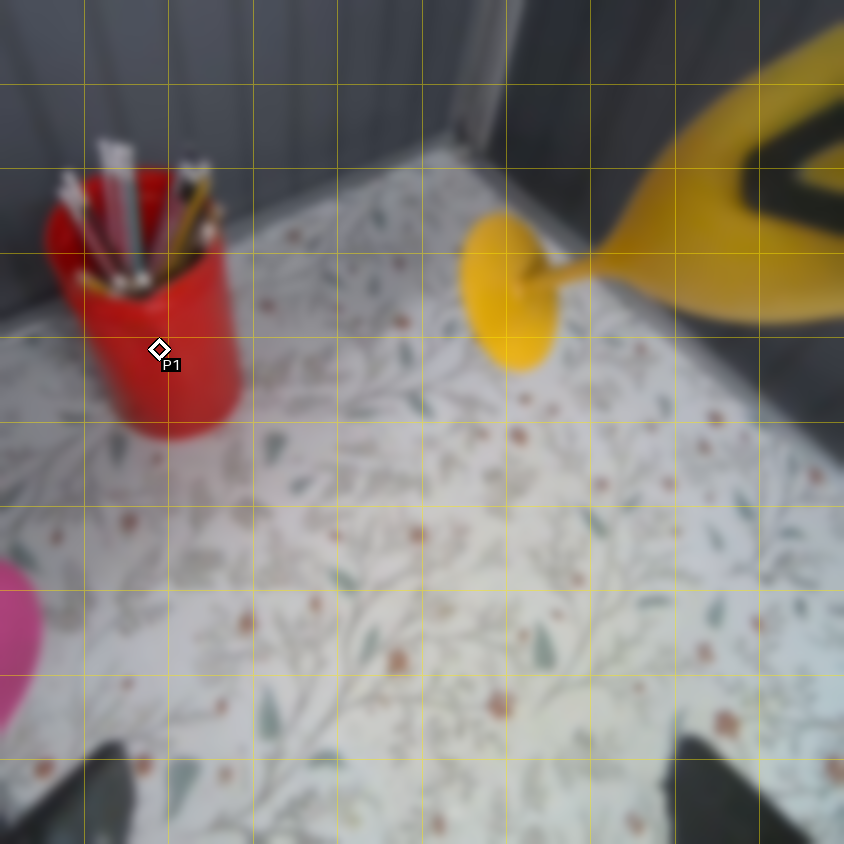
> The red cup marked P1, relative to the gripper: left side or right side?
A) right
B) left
B
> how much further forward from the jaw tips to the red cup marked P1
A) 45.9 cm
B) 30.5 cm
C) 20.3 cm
B
